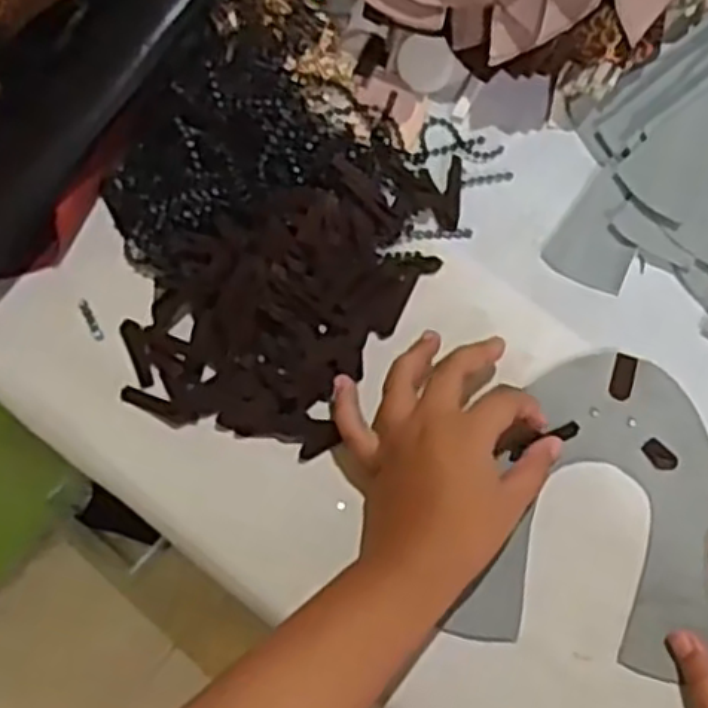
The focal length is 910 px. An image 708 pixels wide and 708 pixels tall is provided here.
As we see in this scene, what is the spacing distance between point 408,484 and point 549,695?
5.11 inches

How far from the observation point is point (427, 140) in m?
0.557

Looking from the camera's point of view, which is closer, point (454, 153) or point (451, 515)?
point (451, 515)

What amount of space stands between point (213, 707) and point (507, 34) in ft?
1.225

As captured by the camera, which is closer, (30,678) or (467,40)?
(467,40)

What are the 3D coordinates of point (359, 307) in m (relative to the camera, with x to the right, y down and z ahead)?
(0.005, -0.026, 0.518)

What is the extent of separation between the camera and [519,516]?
44.9cm

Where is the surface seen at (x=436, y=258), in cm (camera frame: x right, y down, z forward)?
(4.9, -5.5, 52.9)

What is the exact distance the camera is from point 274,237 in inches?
20.20

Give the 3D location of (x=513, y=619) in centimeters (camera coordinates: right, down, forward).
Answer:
(8.1, 13.6, 45.1)

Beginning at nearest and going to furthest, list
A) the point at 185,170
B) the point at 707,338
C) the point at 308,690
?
the point at 308,690 < the point at 707,338 < the point at 185,170

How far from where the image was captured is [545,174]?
1.764 ft

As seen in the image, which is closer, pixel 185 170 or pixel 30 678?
pixel 185 170

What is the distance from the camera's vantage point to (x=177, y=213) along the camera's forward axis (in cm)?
52.8

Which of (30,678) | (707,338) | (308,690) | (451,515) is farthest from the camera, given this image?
(30,678)

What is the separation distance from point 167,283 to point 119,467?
10.7 centimetres

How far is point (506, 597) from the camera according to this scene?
17.90 inches

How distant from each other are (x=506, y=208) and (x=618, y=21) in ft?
0.390

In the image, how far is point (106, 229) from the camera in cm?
56.8

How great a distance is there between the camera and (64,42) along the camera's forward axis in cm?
57.0

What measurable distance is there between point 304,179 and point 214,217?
0.179ft

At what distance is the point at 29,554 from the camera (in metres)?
1.345

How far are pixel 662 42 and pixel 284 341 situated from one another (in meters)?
0.293
